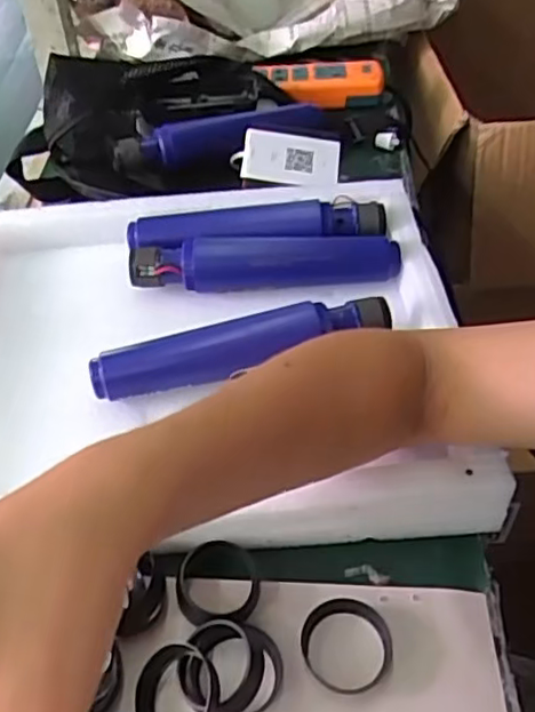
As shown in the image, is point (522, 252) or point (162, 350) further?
point (522, 252)

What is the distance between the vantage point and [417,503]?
37.2cm

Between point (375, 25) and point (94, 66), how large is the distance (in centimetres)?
34.4

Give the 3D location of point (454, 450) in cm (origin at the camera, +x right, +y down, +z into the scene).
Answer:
(10.1, 5.1, 38.7)

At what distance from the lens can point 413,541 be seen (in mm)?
398

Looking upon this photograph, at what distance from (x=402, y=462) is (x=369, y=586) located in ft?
0.22

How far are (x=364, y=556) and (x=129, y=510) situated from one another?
22.0cm

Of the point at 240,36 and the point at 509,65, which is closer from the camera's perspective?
the point at 240,36

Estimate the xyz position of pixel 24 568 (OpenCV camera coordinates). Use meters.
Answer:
(-0.060, 0.052, 0.172)

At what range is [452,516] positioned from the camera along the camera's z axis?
385mm

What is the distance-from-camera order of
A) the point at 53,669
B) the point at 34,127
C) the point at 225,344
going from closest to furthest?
the point at 53,669
the point at 225,344
the point at 34,127

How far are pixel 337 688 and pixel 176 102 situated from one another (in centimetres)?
54.1

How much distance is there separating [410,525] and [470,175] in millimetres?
469

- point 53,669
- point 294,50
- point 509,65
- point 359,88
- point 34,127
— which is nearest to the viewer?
point 53,669

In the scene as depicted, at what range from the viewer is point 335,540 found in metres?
0.39

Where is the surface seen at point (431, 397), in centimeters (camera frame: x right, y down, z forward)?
(8.2, 2.0, 35.6)

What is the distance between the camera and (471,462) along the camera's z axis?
1.255ft

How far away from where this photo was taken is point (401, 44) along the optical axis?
846 millimetres

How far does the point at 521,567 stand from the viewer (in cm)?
57.3

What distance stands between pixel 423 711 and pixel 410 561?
0.250 ft

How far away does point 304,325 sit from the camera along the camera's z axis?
445mm

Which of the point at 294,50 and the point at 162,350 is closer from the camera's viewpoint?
the point at 162,350

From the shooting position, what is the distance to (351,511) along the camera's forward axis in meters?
0.37
